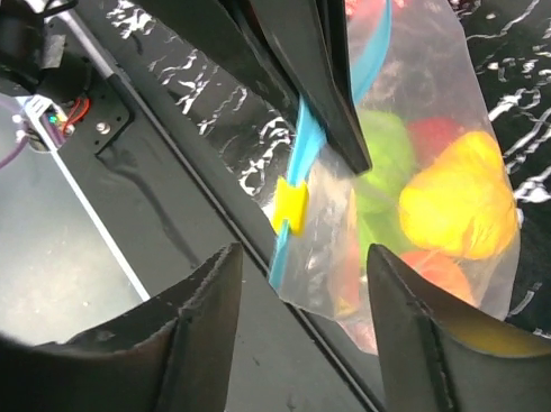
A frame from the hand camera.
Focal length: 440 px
1. how far is it pixel (395, 396) to pixel (289, 393)
Use cm. Round it. Spell it out.
thirty-five centimetres
2. I'm trying to figure out if pixel (41, 17) or pixel (478, 335) is closer to the camera. Which?
pixel (478, 335)
3. How far off is pixel (289, 393) from whoever took this picture, in cm? Round it. Spell it out.
forty-three centimetres
4. I need to know if pixel (27, 310) is closer than 100 centimetres to the camera. Return a boolean.
true
5. is pixel (258, 234) further away than 71 centimetres from cam
Return a boolean.
false
6. How far from pixel (478, 335) is pixel (41, 17), in cm? Round it. Spell it out.
fifty-three centimetres
